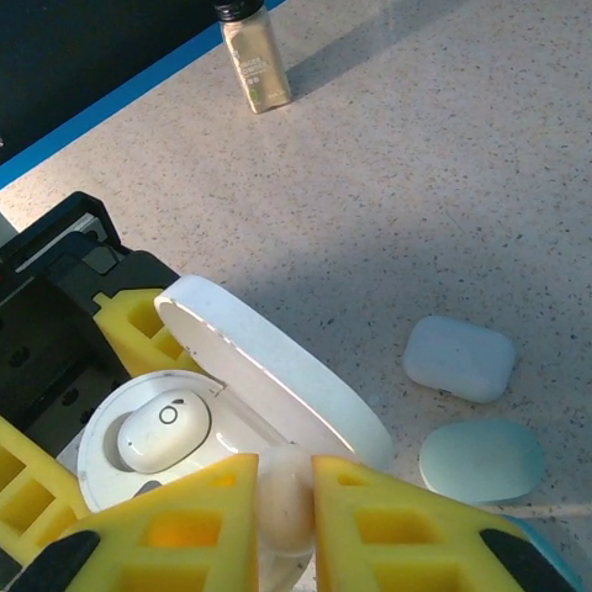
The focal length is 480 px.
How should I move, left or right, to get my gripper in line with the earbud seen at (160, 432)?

left

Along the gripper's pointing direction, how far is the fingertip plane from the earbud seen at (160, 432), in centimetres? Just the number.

1.3

